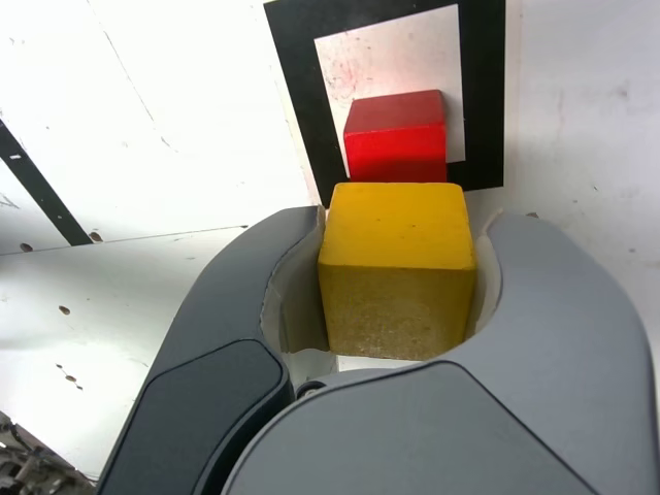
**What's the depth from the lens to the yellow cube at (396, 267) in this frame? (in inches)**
~4.0 inches

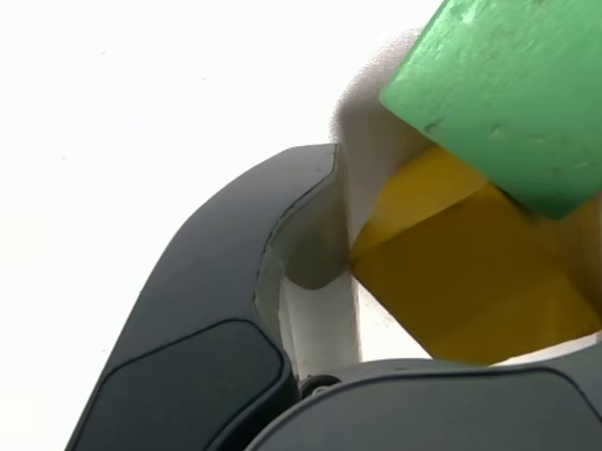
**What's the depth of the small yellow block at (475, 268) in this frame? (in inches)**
~4.1 inches

